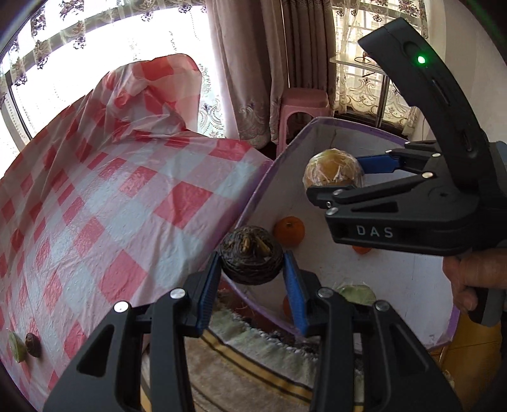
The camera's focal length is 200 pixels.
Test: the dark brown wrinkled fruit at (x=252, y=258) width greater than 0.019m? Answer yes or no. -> yes
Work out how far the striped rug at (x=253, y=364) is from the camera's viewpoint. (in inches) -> Around 4.3in.
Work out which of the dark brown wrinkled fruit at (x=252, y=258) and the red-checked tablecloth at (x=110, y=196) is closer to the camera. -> The dark brown wrinkled fruit is in front.
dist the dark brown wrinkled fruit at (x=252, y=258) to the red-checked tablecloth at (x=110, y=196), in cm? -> Estimated: 26.0cm.
